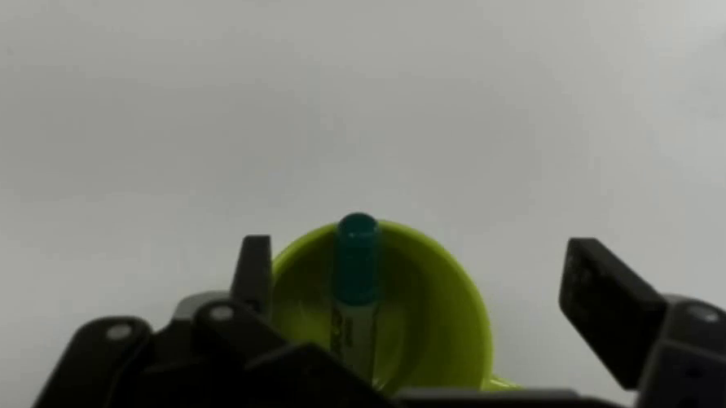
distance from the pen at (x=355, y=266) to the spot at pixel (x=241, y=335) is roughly 9.6 cm
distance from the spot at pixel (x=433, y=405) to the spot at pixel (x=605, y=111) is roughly 29.0 cm
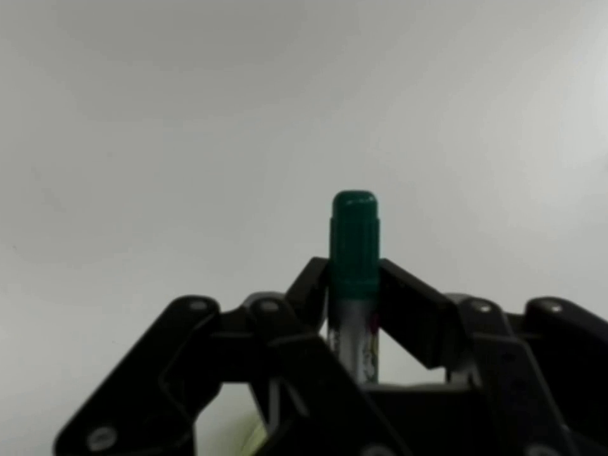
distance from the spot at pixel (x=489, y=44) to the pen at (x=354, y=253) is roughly 29.2 cm
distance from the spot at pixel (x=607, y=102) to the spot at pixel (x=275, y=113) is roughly 25.2 cm
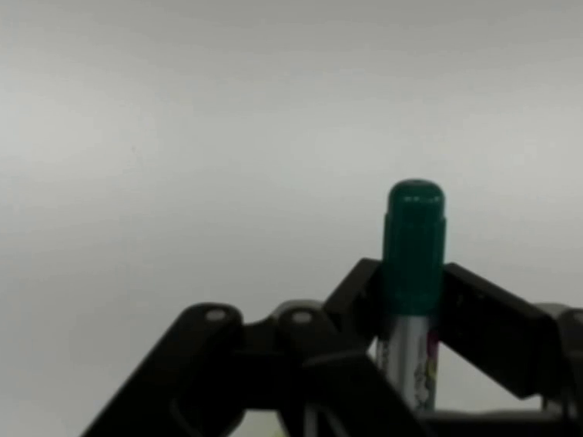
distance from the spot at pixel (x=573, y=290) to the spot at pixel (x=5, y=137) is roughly 33.0 cm
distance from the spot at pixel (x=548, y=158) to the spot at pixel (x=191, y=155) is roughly 19.6 cm
